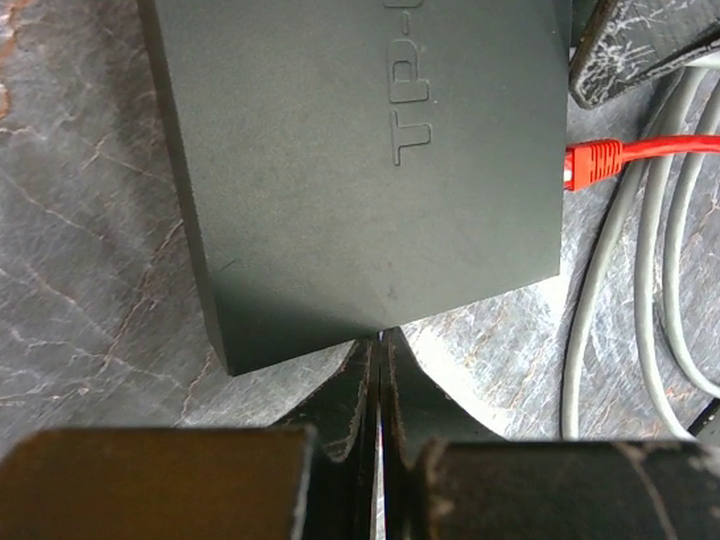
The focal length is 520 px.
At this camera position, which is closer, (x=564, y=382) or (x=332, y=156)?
(x=332, y=156)

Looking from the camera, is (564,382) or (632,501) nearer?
(632,501)

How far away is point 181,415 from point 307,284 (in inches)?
2.17

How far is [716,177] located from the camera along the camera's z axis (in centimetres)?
22.0

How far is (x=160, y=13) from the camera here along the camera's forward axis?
0.091 m

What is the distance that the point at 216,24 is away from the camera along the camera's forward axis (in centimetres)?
9.5

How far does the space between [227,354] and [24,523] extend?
3.22 inches

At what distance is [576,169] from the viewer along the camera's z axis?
5.99 inches

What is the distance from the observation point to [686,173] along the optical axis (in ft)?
0.646

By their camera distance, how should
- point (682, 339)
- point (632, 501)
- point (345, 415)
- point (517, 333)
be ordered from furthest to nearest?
1. point (682, 339)
2. point (517, 333)
3. point (345, 415)
4. point (632, 501)

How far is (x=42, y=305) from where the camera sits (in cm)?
11.7

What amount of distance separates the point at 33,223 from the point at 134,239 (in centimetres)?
2.0

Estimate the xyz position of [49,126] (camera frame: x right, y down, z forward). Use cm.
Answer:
(-6.4, -3.0, 10.9)

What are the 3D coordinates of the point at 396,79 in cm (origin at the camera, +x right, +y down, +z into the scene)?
(0.8, -4.1, 11.2)

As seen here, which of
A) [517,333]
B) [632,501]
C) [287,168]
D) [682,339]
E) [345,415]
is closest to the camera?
[632,501]

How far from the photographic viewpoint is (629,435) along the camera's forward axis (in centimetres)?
24.5

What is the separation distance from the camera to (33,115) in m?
0.107

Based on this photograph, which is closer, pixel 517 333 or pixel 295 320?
pixel 295 320

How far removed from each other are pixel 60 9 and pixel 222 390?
3.73 inches

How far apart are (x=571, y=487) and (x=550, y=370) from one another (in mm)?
186

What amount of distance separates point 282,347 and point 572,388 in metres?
0.139

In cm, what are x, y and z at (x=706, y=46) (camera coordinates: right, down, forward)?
(8.4, -5.4, 12.0)

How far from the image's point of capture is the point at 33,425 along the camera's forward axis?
0.405ft
